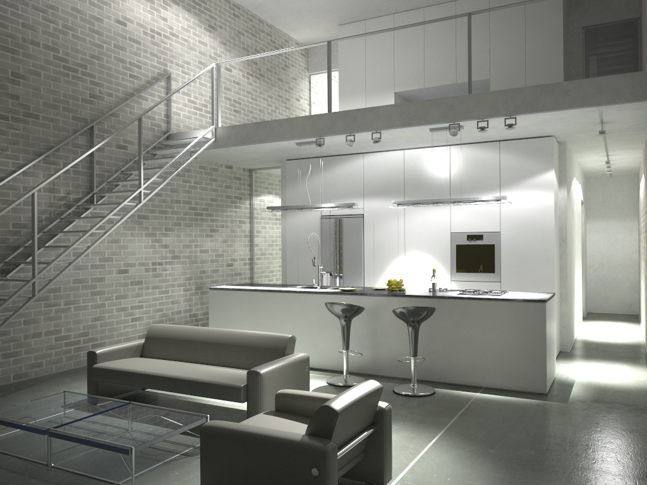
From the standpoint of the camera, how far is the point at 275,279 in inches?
406

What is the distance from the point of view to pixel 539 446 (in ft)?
14.2

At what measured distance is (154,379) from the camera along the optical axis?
16.6 feet

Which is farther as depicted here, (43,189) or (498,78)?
(498,78)

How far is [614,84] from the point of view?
5.80 meters

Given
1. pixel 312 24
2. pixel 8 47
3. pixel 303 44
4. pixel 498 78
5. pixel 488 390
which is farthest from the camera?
pixel 303 44

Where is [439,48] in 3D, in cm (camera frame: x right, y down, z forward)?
(215, -358, 1037)

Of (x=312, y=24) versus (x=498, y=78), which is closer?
(x=498, y=78)

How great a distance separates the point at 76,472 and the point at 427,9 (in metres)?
9.61

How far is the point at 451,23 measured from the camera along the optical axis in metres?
10.3

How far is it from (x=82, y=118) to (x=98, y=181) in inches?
33.0

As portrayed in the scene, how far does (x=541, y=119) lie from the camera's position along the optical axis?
6491mm

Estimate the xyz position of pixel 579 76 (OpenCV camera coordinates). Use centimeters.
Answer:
(456, -296, 999)

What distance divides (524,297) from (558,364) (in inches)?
68.5

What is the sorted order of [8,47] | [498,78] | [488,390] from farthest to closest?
[498,78]
[8,47]
[488,390]

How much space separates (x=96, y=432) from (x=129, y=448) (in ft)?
1.51

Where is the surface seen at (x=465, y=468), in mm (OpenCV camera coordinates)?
(993, 1575, 3907)

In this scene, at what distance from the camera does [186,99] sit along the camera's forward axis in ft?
29.7

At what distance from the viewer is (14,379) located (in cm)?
646

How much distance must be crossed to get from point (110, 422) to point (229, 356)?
4.91ft

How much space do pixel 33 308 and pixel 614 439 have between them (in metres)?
6.23

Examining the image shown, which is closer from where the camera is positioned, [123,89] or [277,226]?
[123,89]

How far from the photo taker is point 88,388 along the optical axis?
556 cm
